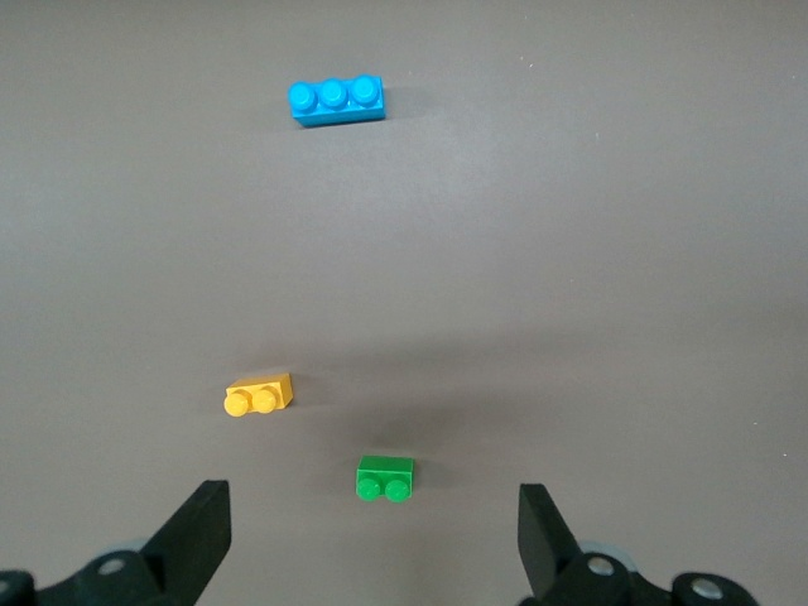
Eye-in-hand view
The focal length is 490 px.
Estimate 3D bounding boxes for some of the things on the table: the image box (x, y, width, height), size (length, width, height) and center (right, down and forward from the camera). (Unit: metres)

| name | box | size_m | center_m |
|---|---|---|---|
| blue toy brick | [288, 76, 98, 52] | [0.093, 0.036, 0.049] | [-0.066, -0.205, 0.507] |
| yellow toy brick | [223, 374, 70, 43] | [0.067, 0.034, 0.052] | [-0.159, 0.100, 0.550] |
| green toy brick | [356, 456, 58, 46] | [0.061, 0.032, 0.051] | [-0.021, 0.199, 0.558] |

